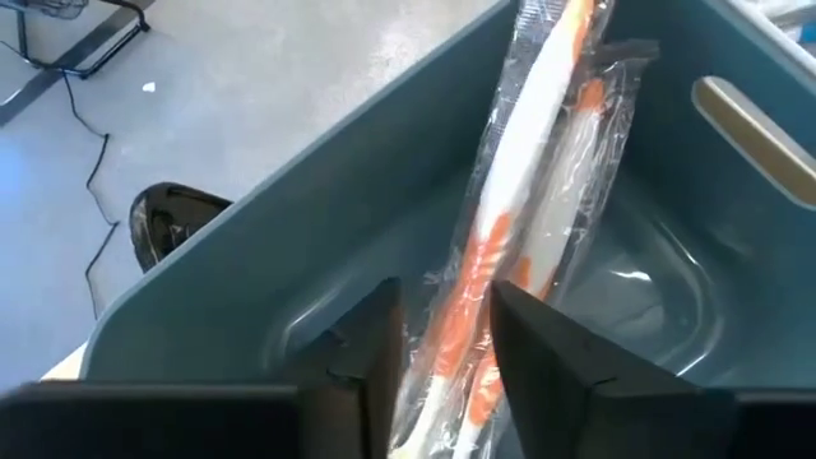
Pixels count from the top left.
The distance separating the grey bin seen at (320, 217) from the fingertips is 5.8 centimetres.
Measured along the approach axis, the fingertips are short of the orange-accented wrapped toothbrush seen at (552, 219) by 2.8 centimetres.
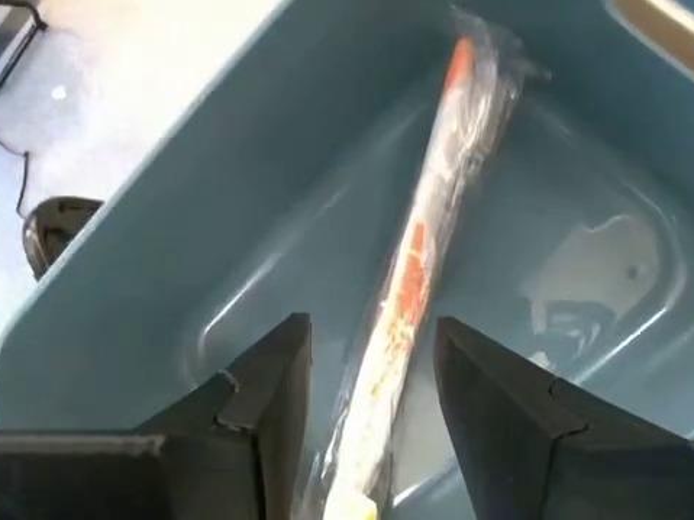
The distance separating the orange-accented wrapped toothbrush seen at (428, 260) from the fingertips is 5.4 centimetres.
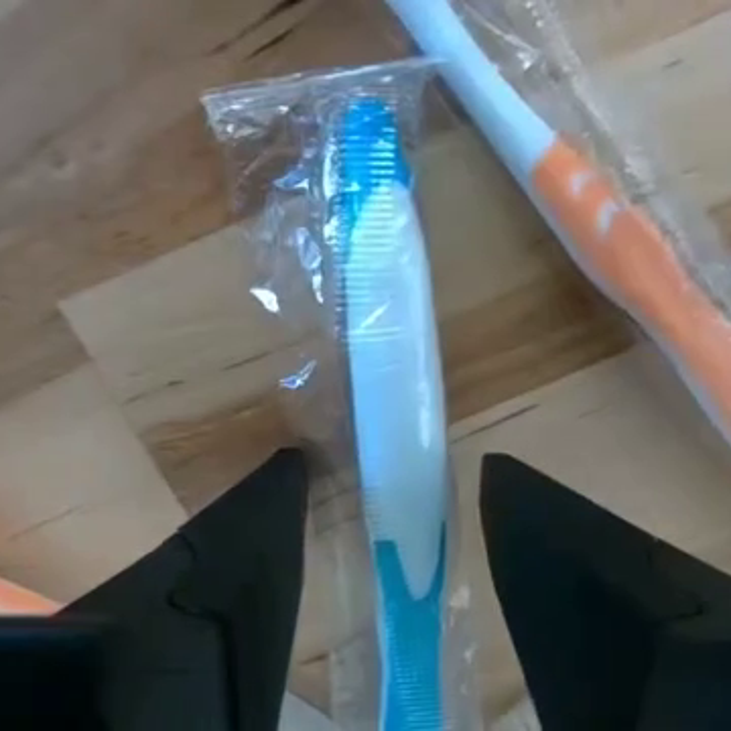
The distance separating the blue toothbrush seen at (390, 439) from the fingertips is 2.4 centimetres.
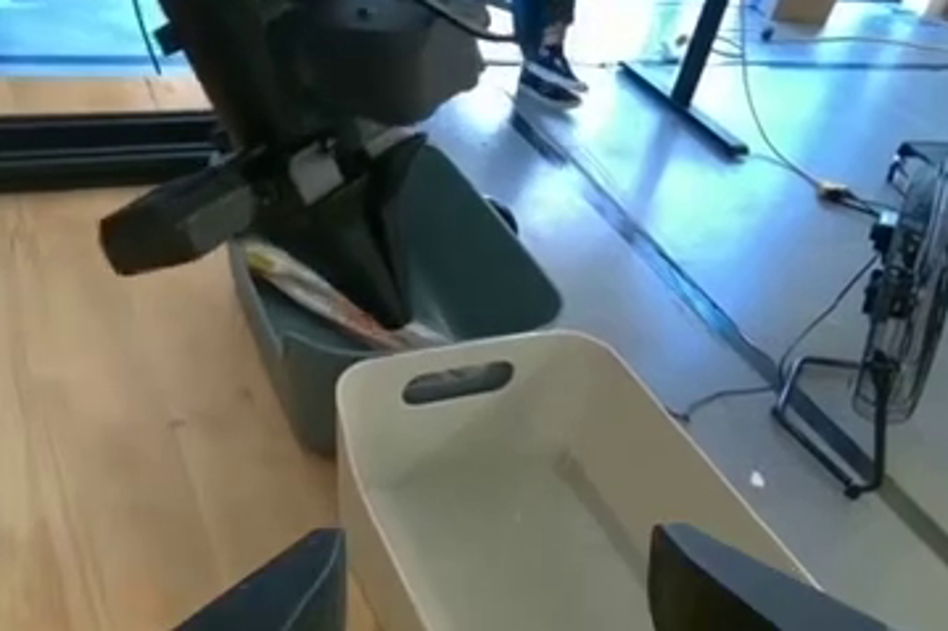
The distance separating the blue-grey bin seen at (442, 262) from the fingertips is 43.5 centimetres.
